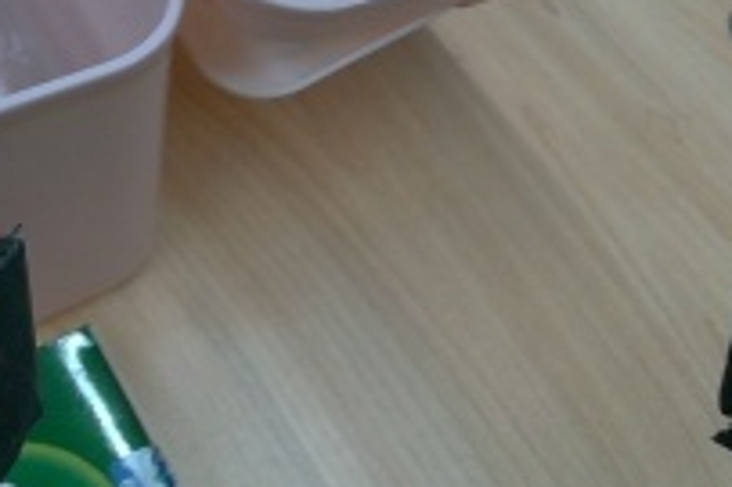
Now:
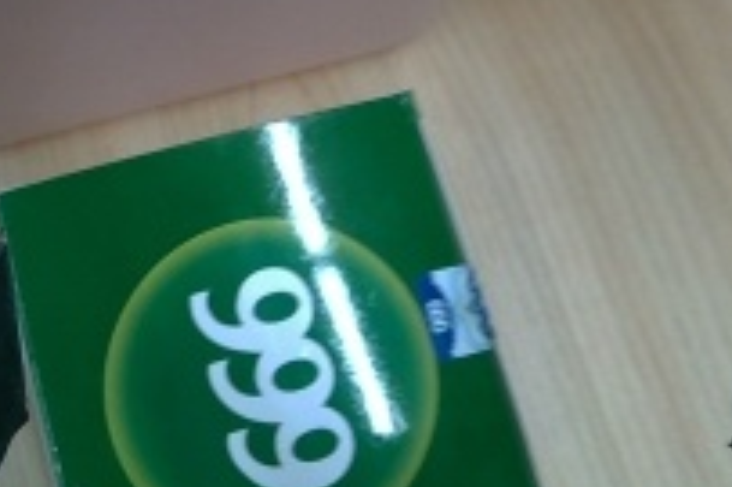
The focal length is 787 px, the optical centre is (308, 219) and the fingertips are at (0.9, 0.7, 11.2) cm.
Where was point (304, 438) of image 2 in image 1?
out of view
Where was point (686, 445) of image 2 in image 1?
out of view
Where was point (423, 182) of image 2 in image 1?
[106, 389]
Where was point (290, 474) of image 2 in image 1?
out of view
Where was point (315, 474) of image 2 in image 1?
out of view
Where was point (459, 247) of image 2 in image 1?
[145, 432]
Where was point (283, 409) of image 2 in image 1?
out of view
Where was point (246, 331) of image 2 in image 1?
out of view
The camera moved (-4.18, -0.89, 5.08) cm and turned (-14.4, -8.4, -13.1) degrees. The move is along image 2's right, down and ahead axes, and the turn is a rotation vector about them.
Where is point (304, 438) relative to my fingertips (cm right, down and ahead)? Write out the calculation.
Match in image 1: out of view, so can't triangulate
Depth ≈ 12.8 cm
Right of the camera = (x - centre x) · depth / focal length = (304 - 308) · 12.8 / 787 = -0.1 cm
Down from the camera = (y - centre y) · depth / focal length = (438 - 219) · 12.8 / 787 = 3.6 cm
Offset = (right, down, depth) - fingertips = (-0.1, 3.6, 12.8) - (0.9, 0.7, 11.2) = (-1.0, 2.9, 1.6) cm
Between the fingers? no
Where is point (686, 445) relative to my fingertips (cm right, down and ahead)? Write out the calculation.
Match in image 1: out of view, so can't triangulate
Depth ≈ 21.2 cm
Right of the camera ≈ 10.3 cm
Down from the camera ≈ 6.2 cm
Offset = (right, down, depth) - fingertips = (10.3, 6.2, 21.2) - (0.9, 0.7, 11.2) = (9.4, 5.5, 10.0) cm
Between the fingers? no
